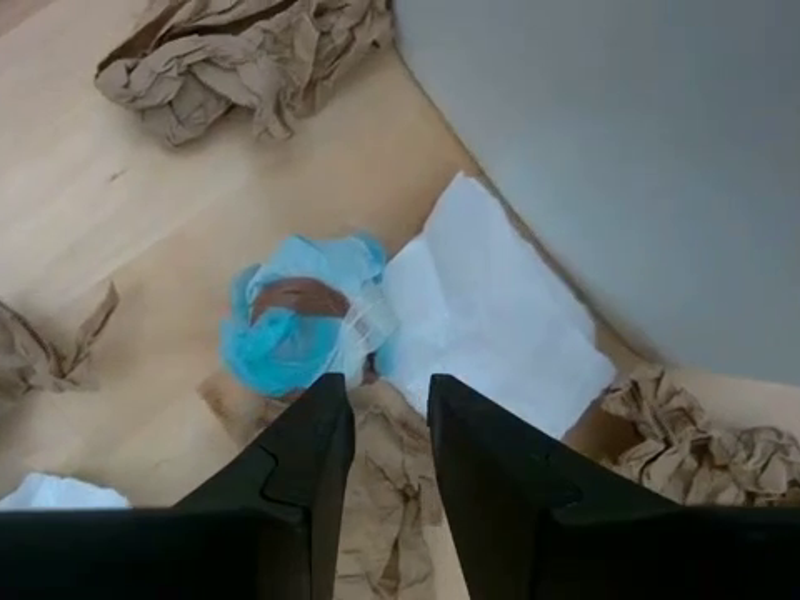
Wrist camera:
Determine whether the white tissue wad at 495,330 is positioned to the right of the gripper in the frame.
yep
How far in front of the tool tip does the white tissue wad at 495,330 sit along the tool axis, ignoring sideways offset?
around 7 cm
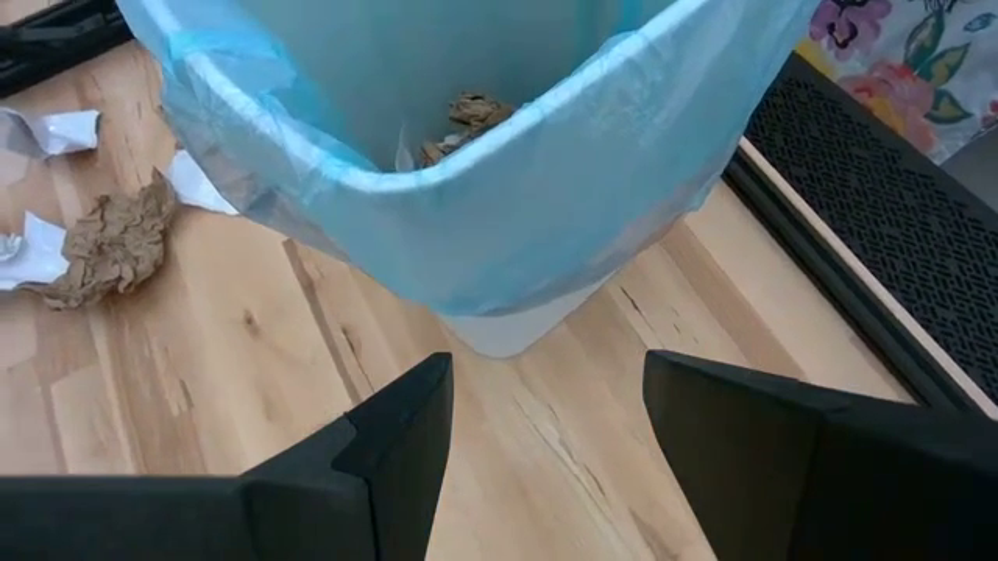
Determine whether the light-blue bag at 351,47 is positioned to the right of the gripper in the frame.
nope
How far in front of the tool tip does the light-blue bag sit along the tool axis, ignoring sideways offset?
around 21 cm
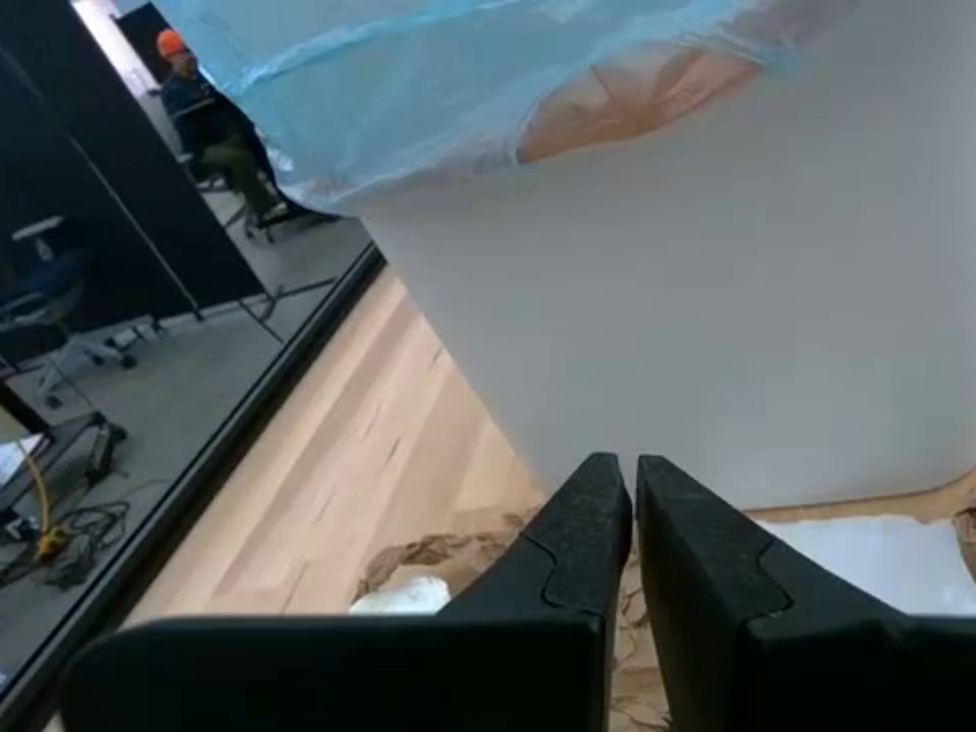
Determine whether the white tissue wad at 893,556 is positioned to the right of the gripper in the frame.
yep
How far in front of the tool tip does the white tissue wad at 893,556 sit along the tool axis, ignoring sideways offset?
around 8 cm
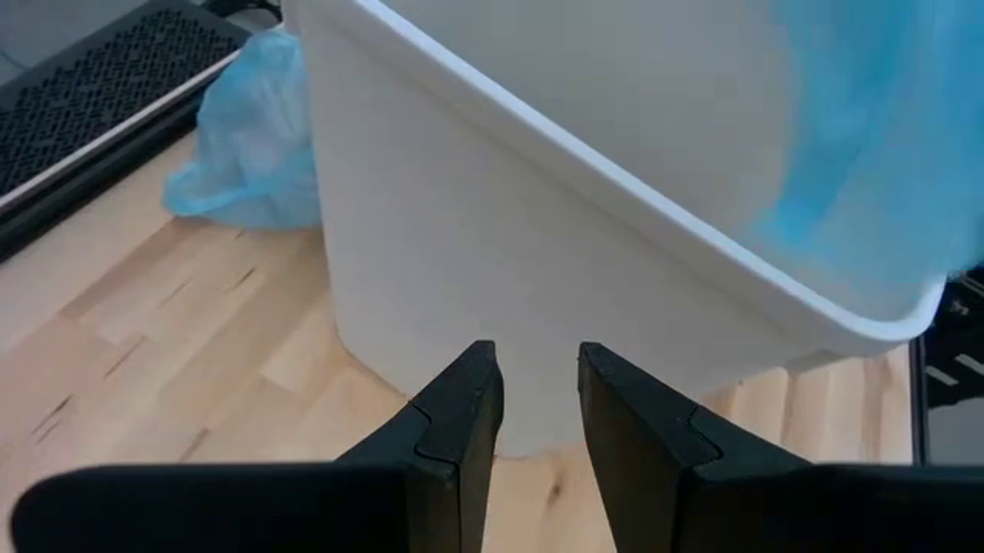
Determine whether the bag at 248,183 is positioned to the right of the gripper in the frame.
nope
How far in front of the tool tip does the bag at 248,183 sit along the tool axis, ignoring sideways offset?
around 28 cm
